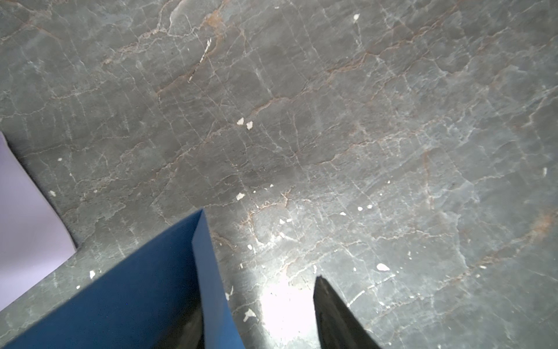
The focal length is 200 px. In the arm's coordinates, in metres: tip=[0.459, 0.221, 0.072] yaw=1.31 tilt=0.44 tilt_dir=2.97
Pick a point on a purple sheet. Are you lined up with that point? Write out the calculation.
Purple sheet: pixel (47, 234)
Where the gripper would land: (273, 243)
Offset right in the image ~ -0.181 m
Offset up in the image ~ 0.002 m
Image right, in the arm's axes = (cos(yaw), sin(yaw)) = (cos(1.31), sin(1.31)) = (0.258, 0.966)
Image up, in the arm's axes = (-sin(yaw), cos(yaw)) = (-0.966, 0.258)
Move = offset right * image right + offset up * image up = -0.181 * (0.258, 0.966) + 0.002 * (-0.966, 0.258) = (-0.049, -0.174) m
New position = tip + move = (0.459, 0.221) + (-0.049, -0.174) = (0.410, 0.047) m
Length of the move = sqrt((-0.049)**2 + (-0.174)**2) = 0.181 m
Lined up (within 0.02 m)? 0.181 >= 0.02, so no
